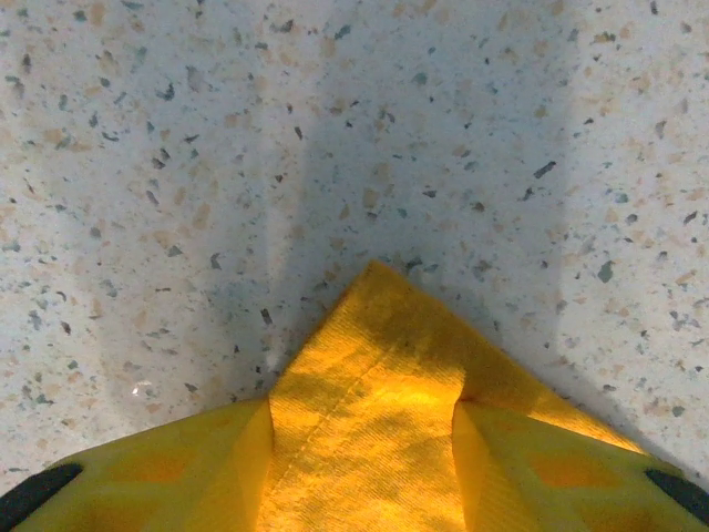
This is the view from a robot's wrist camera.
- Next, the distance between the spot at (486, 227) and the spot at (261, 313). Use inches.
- Estimated: 2.0 inches.
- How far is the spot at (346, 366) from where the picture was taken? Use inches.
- It's about 3.6 inches away.
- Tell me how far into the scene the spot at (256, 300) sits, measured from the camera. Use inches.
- The spot at (256, 300) sits about 3.5 inches away.
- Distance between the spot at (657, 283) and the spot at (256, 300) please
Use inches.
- That's roughly 3.4 inches.
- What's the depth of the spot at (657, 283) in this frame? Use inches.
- I'd say 3.7 inches.
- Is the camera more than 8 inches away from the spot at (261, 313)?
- nope
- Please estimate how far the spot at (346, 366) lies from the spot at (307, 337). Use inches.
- Estimated: 0.4 inches.
